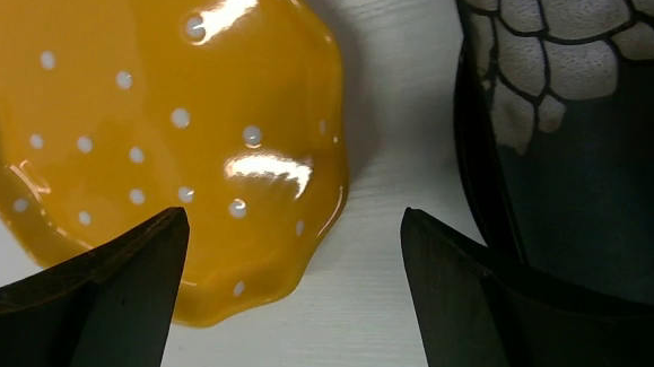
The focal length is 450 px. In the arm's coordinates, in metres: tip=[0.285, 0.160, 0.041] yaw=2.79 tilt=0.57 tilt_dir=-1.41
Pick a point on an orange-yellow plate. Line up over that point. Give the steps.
Orange-yellow plate: pixel (136, 64)
Where the gripper would land: (313, 186)
Gap right in the image ~ -0.078 m
Gap up in the image ~ 0.044 m
Image right, in the arm's axes = (cos(yaw), sin(yaw)) = (cos(2.79), sin(2.79)) = (-0.939, 0.344)
Image up, in the arm's axes = (-sin(yaw), cos(yaw)) = (-0.344, -0.939)
Move = gap right * image right + gap up * image up = -0.078 * (-0.939, 0.344) + 0.044 * (-0.344, -0.939) = (0.058, -0.068) m
New position = tip + move = (0.285, 0.160) + (0.058, -0.068) = (0.343, 0.092) m
Length of the move = sqrt(0.058**2 + (-0.068)**2) = 0.089 m
Lined up already (within 0.02 m)? 0.089 >= 0.02, so no
